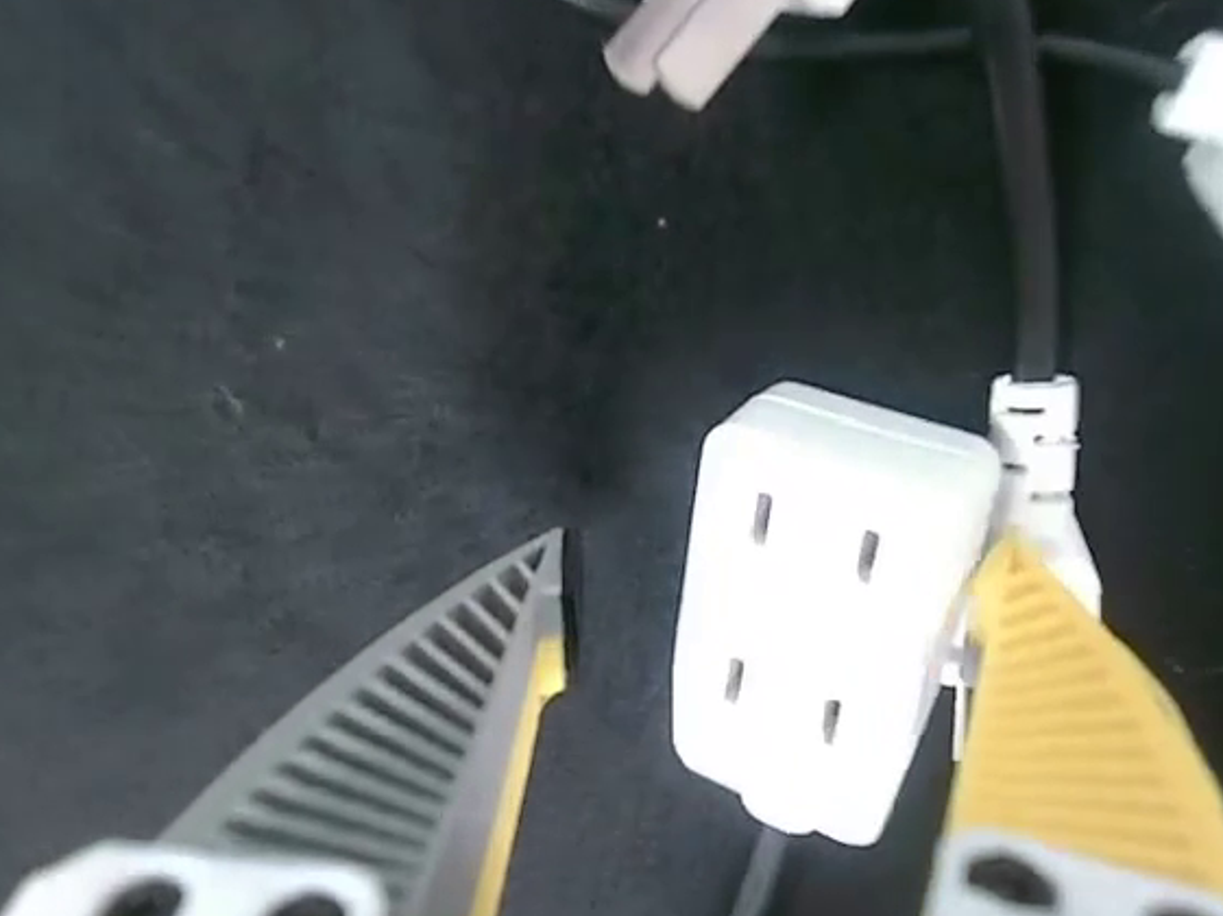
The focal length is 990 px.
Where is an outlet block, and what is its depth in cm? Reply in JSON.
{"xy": [836, 605], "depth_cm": 11.0}
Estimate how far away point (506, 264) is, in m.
0.12
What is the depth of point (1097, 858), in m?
0.08
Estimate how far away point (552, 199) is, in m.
0.12
